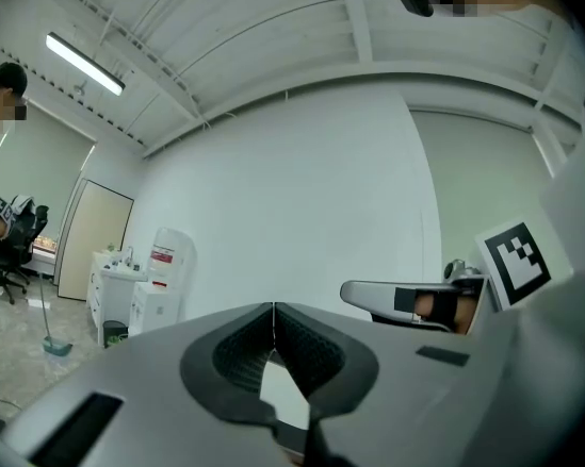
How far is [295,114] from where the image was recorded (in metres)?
1.247

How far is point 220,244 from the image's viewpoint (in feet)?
3.543

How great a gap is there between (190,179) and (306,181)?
1336mm

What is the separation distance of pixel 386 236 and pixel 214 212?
119.7cm

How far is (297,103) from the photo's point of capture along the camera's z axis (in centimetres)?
129.2

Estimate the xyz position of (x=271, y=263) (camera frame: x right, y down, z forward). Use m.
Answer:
(-0.120, 0.172, 0.909)

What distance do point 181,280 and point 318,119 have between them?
5.653 feet

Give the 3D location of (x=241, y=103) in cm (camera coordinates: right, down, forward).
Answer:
(-52.6, -142.1, 139.2)

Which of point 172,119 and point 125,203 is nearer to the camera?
point 172,119

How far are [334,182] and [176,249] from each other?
1.221 metres

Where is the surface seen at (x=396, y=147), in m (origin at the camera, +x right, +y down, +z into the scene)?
(0.676, -0.536, 0.868)

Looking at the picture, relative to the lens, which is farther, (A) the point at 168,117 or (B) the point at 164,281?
(A) the point at 168,117

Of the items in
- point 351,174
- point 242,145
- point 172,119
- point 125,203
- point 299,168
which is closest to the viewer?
point 351,174

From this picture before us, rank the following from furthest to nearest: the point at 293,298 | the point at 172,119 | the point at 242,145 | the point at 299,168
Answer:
the point at 172,119, the point at 242,145, the point at 299,168, the point at 293,298

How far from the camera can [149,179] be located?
2.089 m

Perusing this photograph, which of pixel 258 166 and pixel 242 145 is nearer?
pixel 258 166

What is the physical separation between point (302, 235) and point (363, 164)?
0.582m

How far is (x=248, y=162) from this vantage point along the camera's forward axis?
4.070 feet

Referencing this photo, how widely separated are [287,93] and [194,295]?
2.033 meters

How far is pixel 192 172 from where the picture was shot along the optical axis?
1531 millimetres

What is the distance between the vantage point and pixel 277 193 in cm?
104.7

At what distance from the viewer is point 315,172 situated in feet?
3.273

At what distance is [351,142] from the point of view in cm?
98.1
